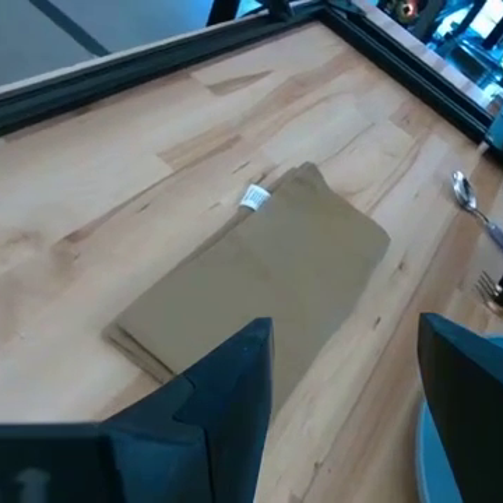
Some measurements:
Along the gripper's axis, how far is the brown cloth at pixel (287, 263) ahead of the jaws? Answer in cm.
23.9 cm
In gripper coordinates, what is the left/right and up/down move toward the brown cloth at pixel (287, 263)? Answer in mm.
left 23 mm and down 72 mm
